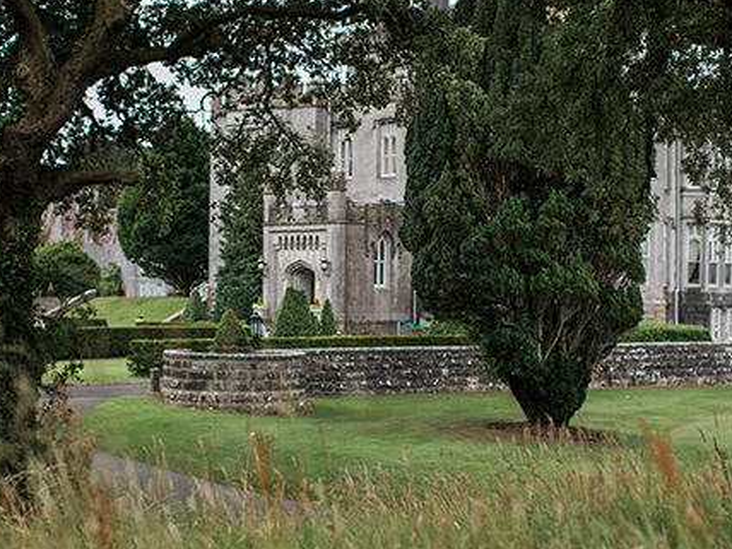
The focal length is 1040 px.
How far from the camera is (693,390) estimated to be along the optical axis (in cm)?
2422

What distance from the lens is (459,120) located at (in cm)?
1595

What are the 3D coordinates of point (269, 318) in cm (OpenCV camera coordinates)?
(-342, 158, 3699)

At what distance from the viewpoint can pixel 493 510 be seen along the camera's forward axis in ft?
17.1

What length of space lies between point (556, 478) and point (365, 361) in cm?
1520

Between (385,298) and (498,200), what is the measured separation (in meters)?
21.7

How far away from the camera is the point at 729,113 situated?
10.4m

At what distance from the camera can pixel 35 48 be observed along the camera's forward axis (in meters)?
9.80

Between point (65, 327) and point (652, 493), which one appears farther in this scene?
point (65, 327)

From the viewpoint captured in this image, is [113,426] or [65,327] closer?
[65,327]

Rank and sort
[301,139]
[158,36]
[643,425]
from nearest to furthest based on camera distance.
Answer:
[643,425] < [158,36] < [301,139]

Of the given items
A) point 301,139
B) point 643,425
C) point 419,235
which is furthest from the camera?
point 419,235

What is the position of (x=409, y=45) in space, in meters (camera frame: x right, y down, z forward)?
(0.52, -2.71, 12.41)

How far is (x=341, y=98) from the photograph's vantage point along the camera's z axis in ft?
43.0

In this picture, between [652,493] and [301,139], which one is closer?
[652,493]

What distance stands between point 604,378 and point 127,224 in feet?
125

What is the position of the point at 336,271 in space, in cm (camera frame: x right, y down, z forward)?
(-104, -11, 3655)

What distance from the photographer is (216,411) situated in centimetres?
1774

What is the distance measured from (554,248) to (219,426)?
18.6 ft

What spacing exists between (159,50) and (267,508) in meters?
7.67

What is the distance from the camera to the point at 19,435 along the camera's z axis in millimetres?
9230

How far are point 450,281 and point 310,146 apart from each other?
3265mm

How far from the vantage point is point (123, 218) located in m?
58.1
